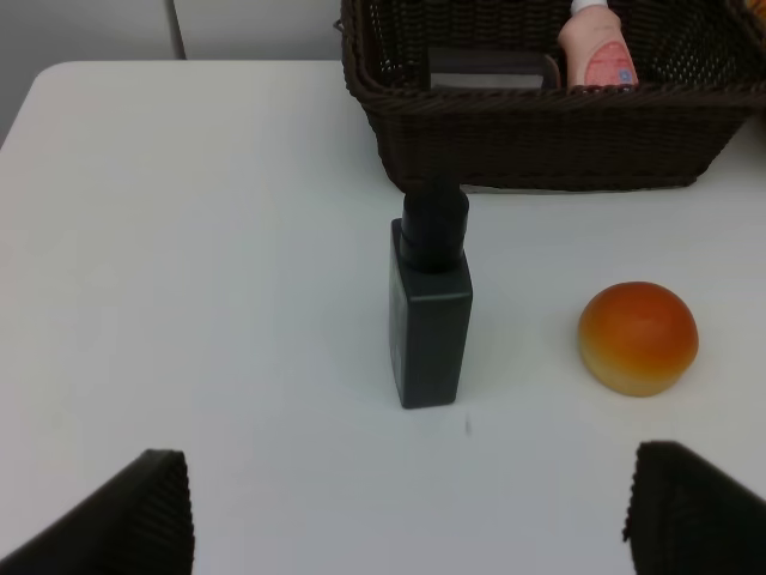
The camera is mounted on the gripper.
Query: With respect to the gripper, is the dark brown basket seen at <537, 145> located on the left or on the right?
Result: right
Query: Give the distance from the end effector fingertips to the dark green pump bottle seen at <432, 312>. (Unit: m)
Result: 0.236 metres
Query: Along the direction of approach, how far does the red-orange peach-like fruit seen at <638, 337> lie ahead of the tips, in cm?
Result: 27.0 centimetres
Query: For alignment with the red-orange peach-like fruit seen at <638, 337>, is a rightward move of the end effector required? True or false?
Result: true
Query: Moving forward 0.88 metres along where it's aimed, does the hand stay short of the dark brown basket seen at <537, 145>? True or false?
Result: false
